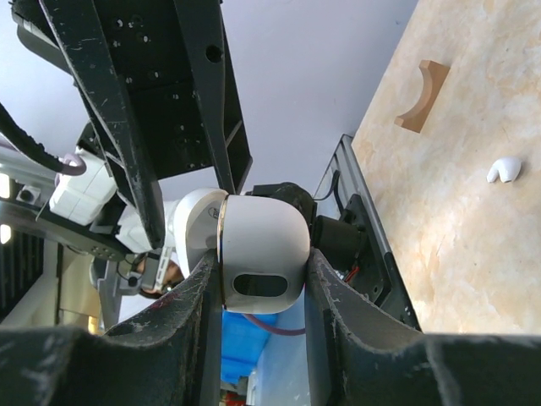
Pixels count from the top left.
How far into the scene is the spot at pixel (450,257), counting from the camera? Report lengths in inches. 11.8 in
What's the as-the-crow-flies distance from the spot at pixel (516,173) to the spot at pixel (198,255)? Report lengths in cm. 23.4 cm
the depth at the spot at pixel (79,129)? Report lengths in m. 0.740 m
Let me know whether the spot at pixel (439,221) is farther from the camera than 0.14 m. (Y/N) Y
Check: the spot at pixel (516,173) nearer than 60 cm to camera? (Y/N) Y
